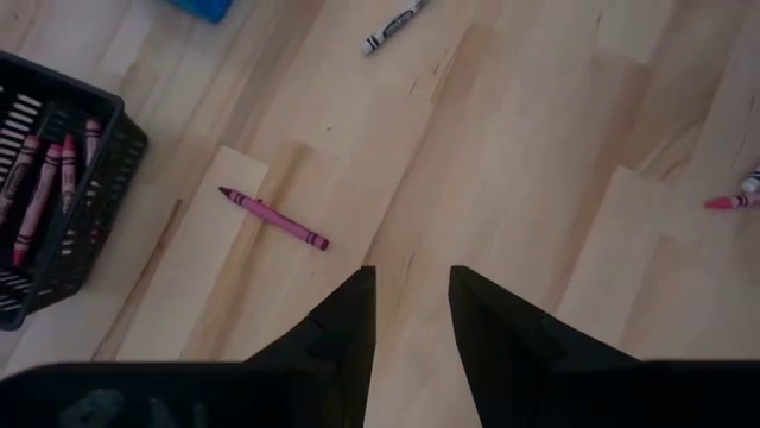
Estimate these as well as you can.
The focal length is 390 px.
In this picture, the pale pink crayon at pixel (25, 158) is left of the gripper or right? left
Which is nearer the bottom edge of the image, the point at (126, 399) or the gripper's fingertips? the point at (126, 399)
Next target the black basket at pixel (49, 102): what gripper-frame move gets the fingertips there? 26.5 cm to the left, 3.9 cm up, 20.4 cm forward
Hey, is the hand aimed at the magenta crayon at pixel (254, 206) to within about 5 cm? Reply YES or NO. NO
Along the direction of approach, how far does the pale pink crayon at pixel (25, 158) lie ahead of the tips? 18.6 cm
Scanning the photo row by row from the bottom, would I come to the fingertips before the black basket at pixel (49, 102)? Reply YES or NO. YES
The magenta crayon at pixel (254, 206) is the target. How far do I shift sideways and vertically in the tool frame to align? 10.4 cm to the left, 3.2 cm down
